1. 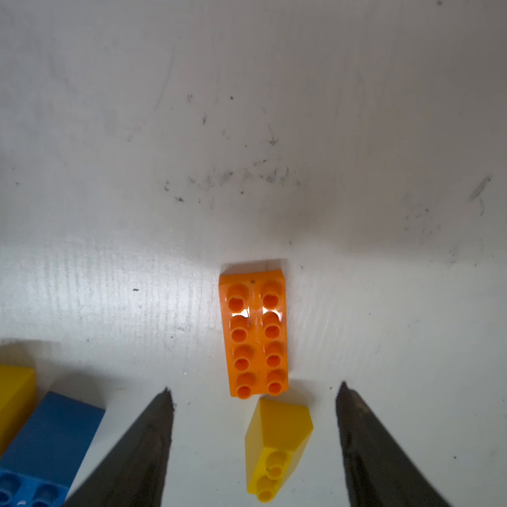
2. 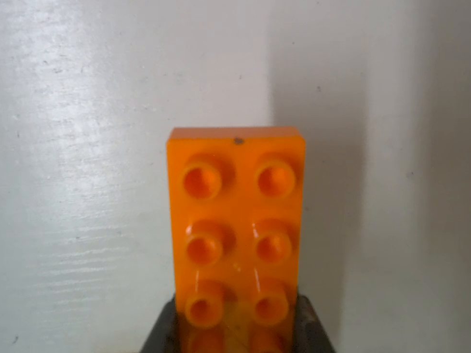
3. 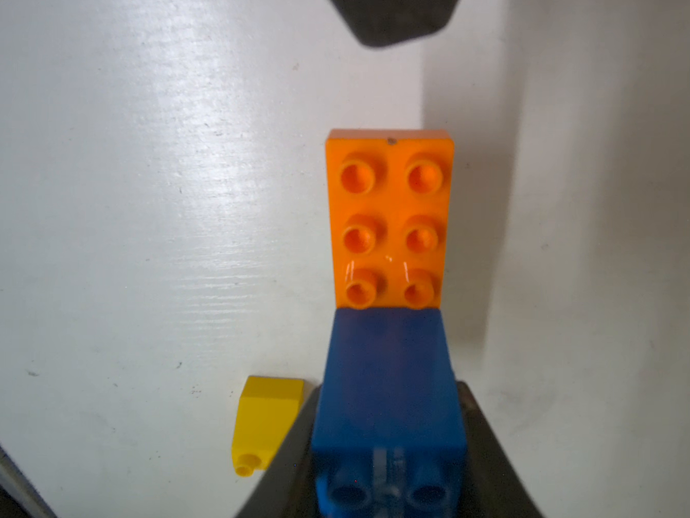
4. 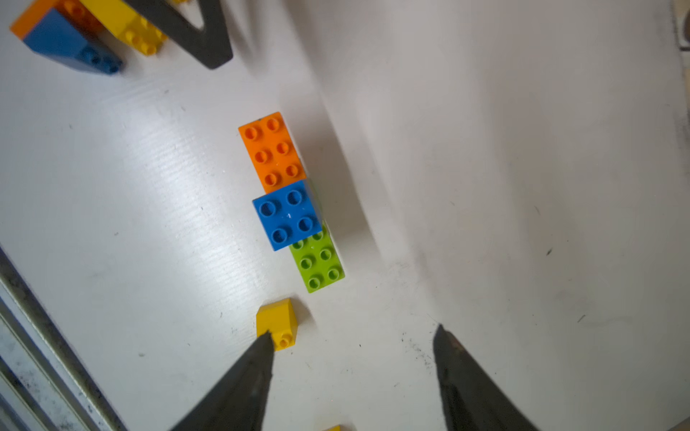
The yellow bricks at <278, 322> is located 159 mm from the end effector's fingertips.
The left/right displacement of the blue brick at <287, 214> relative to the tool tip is 38 mm left.
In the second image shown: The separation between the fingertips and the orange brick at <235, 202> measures 39 mm.
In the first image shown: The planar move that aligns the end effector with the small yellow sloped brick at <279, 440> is 15 mm right and 66 mm down.
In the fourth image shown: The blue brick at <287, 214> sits 146 mm from the camera.
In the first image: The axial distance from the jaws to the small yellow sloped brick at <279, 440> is 32 mm.
